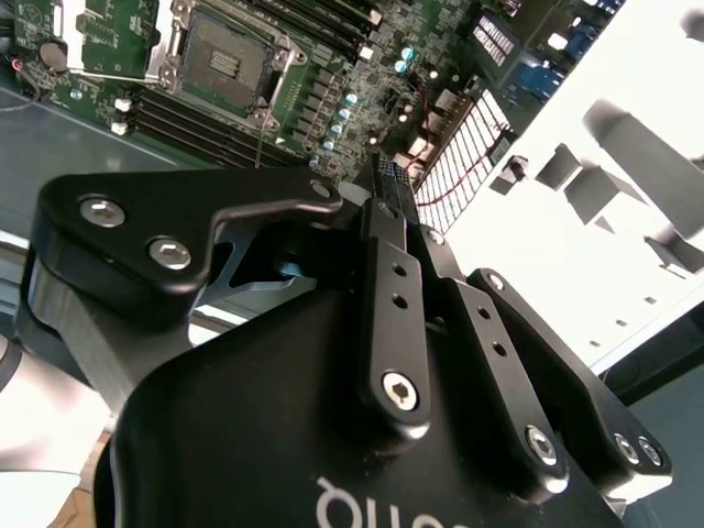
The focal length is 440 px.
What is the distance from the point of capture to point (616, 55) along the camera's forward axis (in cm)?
16.2

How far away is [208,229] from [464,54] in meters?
0.276

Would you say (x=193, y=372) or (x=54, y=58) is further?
(x=54, y=58)

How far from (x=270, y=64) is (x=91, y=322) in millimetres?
283

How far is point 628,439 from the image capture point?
91mm

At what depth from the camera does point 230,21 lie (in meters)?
0.296

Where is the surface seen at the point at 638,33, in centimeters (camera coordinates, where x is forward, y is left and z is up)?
(15.7, -10.6, 8.4)

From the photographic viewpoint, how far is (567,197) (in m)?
0.387

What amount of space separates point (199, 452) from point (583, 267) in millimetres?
463

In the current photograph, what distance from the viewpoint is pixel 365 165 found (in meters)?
0.172

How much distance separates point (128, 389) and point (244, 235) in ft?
0.140

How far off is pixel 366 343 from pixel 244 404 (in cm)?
2.2

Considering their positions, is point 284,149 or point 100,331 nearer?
point 100,331

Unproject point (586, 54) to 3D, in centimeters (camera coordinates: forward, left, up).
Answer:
(16.3, -8.9, 7.8)

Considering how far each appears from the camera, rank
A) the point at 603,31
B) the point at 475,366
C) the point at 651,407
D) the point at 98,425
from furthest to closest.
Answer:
the point at 651,407 > the point at 98,425 > the point at 603,31 > the point at 475,366

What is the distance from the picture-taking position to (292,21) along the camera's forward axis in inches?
11.59

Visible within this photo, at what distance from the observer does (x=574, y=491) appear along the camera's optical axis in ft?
0.258

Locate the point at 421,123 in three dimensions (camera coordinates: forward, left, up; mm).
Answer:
(323, -54, 103)

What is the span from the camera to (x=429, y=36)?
297 millimetres

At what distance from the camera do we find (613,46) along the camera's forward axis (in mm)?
161

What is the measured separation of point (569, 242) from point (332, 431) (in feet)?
1.369

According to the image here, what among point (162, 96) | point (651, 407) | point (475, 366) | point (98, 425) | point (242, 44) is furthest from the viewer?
point (651, 407)
